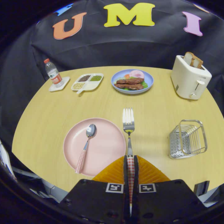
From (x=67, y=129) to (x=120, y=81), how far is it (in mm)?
332

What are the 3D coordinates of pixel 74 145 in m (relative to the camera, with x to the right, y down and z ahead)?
(-0.133, 0.127, 0.308)

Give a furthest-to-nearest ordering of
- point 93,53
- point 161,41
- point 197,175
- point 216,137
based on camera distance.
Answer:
point 93,53 → point 161,41 → point 216,137 → point 197,175

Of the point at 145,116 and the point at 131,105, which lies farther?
the point at 131,105

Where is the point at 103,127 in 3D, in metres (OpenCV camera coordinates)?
(-0.028, 0.059, 0.336)

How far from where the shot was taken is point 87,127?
33.6cm

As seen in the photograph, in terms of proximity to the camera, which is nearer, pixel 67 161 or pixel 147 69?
pixel 67 161

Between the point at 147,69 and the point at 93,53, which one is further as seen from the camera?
the point at 93,53

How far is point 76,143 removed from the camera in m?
0.31

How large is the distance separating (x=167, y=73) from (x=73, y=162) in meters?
0.70

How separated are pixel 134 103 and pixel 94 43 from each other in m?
0.60

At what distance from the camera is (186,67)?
0.27 meters

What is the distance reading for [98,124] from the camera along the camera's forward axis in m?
0.34

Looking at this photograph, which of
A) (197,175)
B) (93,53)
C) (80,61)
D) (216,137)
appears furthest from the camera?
(80,61)

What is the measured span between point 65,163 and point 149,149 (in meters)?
0.29

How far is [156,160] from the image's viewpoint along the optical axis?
0.794 ft

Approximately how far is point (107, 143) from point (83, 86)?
0.35 metres

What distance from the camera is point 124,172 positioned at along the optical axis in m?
0.09

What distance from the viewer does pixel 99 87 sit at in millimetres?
491

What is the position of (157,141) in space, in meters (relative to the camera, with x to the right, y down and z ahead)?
(0.140, 0.109, 0.280)

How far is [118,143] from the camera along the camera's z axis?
0.959 feet

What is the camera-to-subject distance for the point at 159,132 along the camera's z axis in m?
0.30

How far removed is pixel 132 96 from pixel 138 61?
1.402ft
